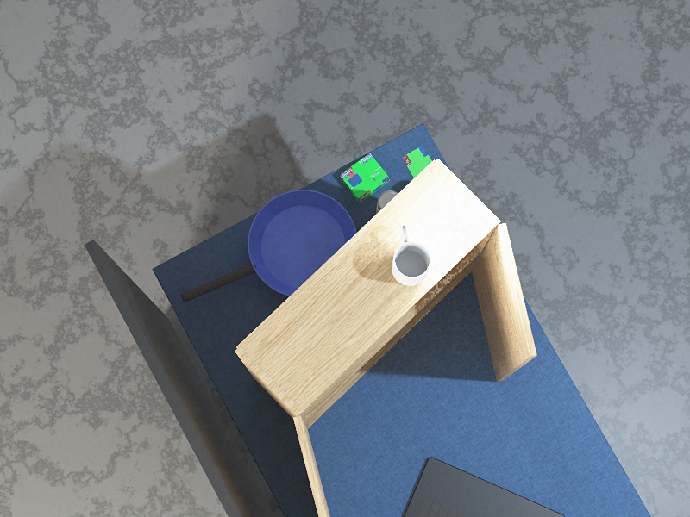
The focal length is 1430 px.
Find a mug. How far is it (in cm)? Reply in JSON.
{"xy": [410, 261], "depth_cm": 259.0}
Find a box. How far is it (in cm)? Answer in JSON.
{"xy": [364, 177], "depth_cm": 315.8}
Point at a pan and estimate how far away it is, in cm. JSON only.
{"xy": [289, 241], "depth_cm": 315.8}
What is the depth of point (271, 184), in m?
3.948
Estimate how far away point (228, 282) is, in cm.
309.5
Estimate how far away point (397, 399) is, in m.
3.105
